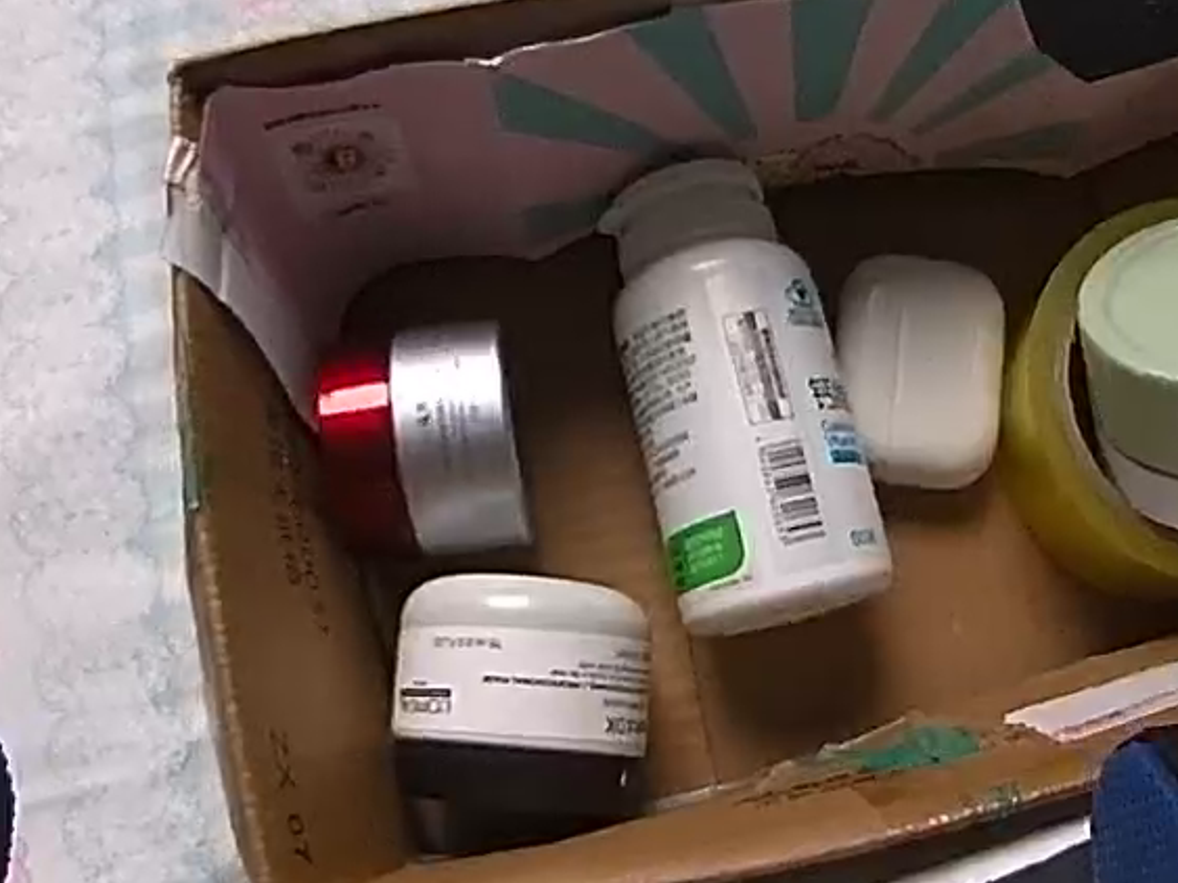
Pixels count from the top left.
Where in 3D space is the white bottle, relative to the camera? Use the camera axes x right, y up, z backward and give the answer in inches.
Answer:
(1.4, 0.2, -11.0)
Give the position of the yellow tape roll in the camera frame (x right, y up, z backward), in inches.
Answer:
(4.5, -1.2, -10.9)
